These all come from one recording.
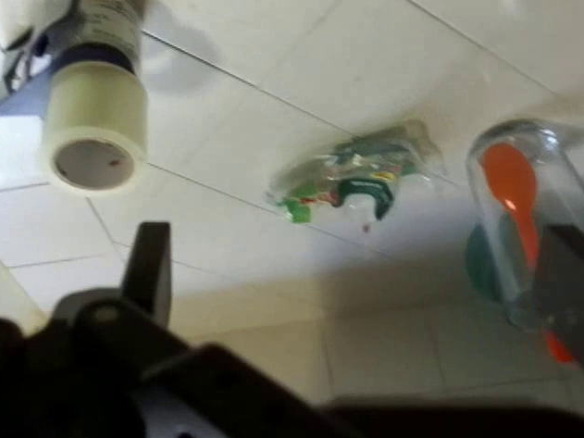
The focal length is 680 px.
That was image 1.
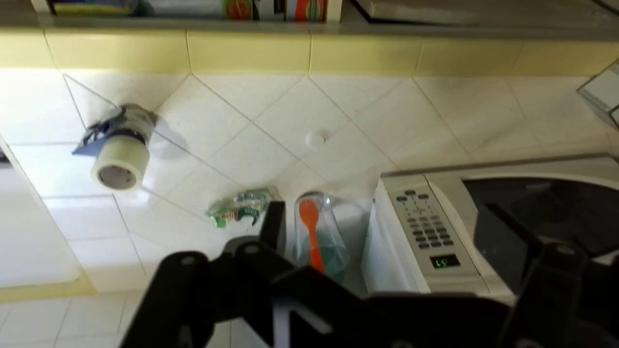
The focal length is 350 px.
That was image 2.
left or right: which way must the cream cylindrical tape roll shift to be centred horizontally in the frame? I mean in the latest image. right
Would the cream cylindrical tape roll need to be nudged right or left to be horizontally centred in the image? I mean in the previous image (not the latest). right
